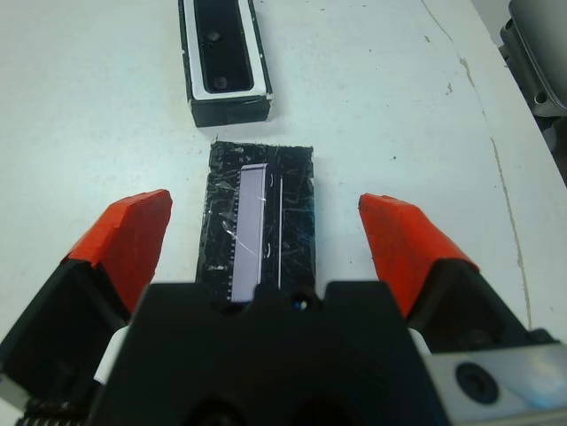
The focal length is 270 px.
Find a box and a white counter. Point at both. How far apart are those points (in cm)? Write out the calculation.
Box: pixel (223, 62), depth ≈ 16.4 cm
White counter: pixel (89, 115), depth ≈ 17.7 cm
Gap in the image plane ≈ 9.6 cm
Depth gap = 17.7 - 16.4 = 1.3 cm
Straight-line distance = √(gap in the image plane² + depth gap²) = √(9.6² + 1.3²) = 9.7 cm
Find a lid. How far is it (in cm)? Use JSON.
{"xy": [259, 222], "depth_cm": 13.0}
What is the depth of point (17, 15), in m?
0.204
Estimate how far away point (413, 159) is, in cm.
17.5
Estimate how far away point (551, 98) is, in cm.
20.3
